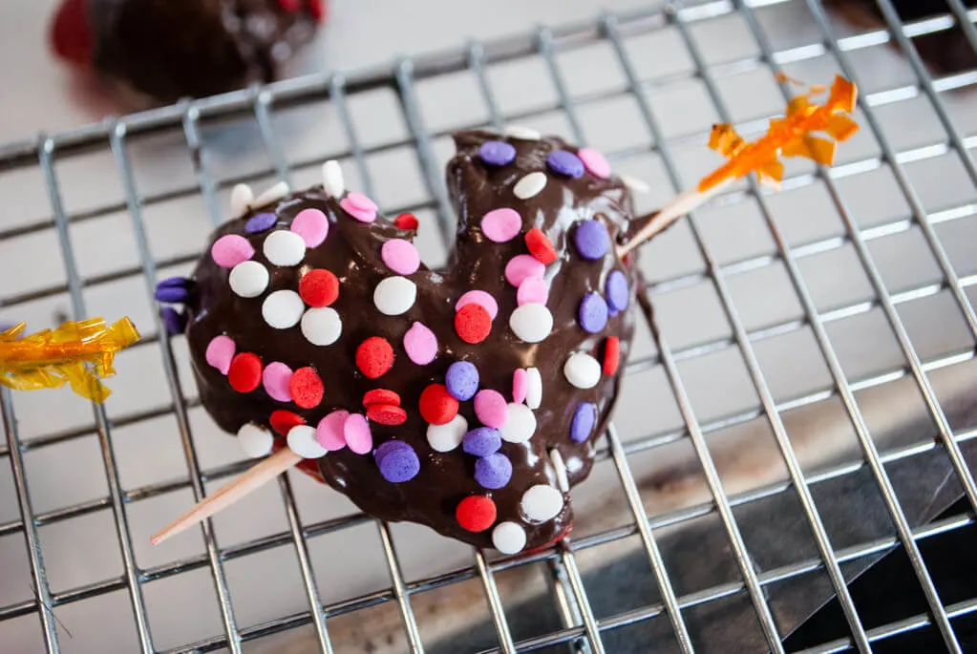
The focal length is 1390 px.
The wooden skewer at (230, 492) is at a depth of 15 cm.
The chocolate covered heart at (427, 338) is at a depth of 15 cm.
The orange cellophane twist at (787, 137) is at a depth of 16 cm.
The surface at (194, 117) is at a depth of 18 cm.
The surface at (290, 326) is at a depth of 15 cm.
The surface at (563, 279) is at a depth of 16 cm.
